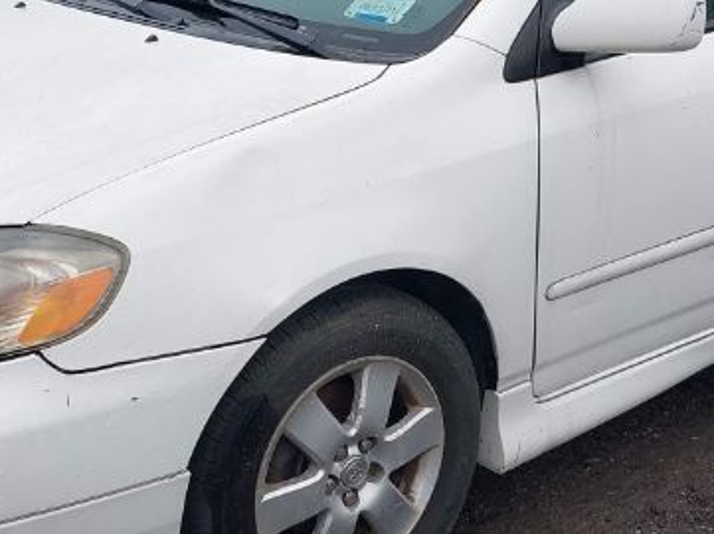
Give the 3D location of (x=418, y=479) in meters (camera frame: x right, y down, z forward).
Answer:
(0.13, 0.46, 3.06)

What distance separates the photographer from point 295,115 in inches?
108

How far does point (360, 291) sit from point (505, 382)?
52 centimetres

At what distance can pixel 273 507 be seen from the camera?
276cm

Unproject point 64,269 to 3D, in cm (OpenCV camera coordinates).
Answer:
(-51, 1, 245)

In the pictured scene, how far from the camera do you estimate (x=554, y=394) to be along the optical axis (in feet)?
10.8

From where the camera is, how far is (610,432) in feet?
13.2

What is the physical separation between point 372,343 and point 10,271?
74cm

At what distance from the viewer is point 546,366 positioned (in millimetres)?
3236

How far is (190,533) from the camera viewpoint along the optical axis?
8.77 feet

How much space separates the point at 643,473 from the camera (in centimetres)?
377

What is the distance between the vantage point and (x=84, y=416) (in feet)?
7.94

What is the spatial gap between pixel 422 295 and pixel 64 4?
125 centimetres

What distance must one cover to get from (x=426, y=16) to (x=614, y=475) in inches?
55.3

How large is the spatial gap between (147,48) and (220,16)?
0.24 metres

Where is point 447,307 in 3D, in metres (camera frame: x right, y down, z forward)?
(0.20, 0.09, 3.04)

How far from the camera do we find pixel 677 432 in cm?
401
